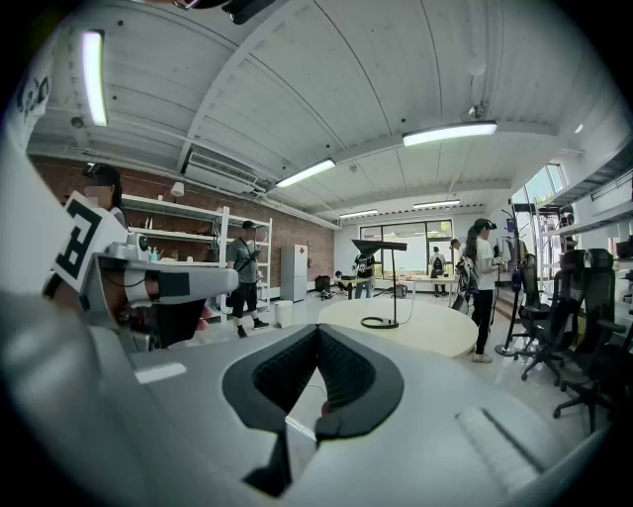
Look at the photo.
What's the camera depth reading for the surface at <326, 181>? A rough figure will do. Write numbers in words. Two hundred ninety-seven centimetres
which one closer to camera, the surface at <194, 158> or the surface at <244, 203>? The surface at <194, 158>
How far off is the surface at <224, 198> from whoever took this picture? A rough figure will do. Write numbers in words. Two hundred sixty-two centimetres
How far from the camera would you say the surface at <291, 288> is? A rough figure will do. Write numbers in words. Three hundred forty-two centimetres
